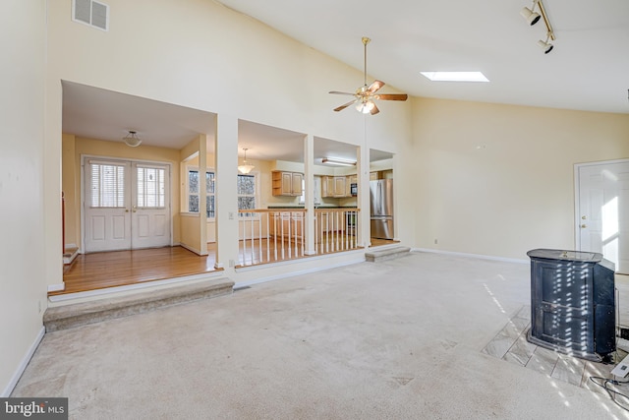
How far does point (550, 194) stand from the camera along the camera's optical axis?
561 cm

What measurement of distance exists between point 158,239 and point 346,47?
6082 mm

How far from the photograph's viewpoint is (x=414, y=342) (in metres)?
2.51

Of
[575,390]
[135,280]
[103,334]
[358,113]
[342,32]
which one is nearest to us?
[575,390]

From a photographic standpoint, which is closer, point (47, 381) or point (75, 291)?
point (47, 381)

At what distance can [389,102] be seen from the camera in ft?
23.2

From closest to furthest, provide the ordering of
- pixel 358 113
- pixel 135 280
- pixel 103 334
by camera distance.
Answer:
1. pixel 103 334
2. pixel 135 280
3. pixel 358 113

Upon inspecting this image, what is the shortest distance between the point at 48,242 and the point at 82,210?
3.49 meters

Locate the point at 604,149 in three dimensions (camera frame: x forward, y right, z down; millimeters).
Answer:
(5004, 5339, -1120)

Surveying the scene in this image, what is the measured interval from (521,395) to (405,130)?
6855mm

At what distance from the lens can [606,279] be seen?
2236mm

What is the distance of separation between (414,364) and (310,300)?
1.78 meters

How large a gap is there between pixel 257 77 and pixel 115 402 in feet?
14.7

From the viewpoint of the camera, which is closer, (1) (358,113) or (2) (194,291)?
(2) (194,291)

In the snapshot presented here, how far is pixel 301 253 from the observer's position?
555cm

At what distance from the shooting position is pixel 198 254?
567 centimetres

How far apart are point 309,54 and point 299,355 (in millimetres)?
5255

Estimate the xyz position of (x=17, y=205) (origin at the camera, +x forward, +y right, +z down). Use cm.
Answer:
(203, -222, -4)

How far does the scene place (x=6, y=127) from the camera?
1.85m

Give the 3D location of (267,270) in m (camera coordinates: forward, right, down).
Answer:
(4.73, -0.81, 1.06)

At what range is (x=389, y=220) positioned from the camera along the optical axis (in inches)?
309

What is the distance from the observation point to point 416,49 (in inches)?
176

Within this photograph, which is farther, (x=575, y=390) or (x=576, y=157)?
(x=576, y=157)
